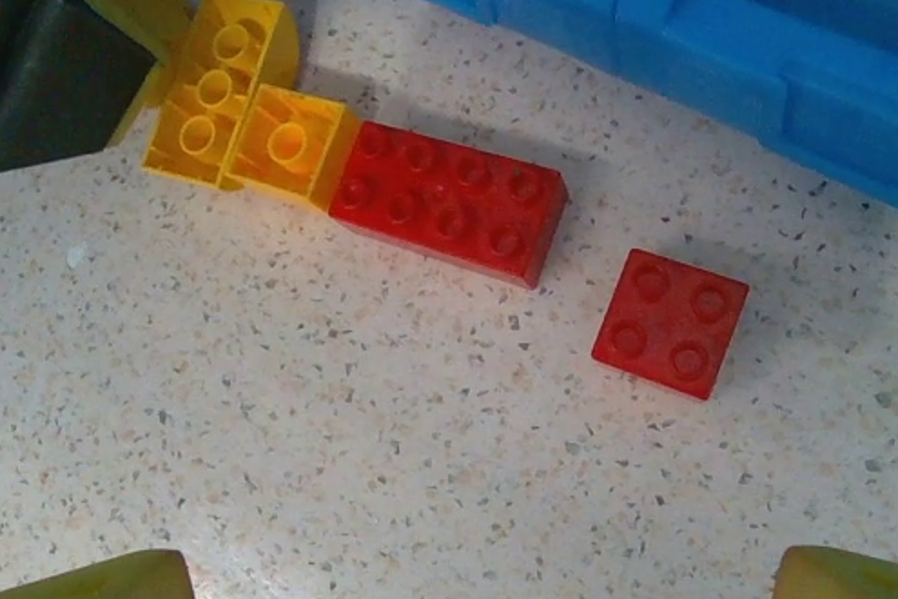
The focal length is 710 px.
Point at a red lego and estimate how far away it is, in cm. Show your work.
Location: (672, 318)
Endpoints: (613, 300), (728, 343)
Apparent size = √((728 - 613)² + (343 - 300)²) = 123 px
True size ≈ 3.1 cm
Depth = focal length × true size / apparent size = 710 × 3.1 / 123 = 17.9 cm
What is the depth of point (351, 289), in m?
0.23
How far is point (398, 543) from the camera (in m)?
0.21
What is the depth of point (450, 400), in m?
0.21
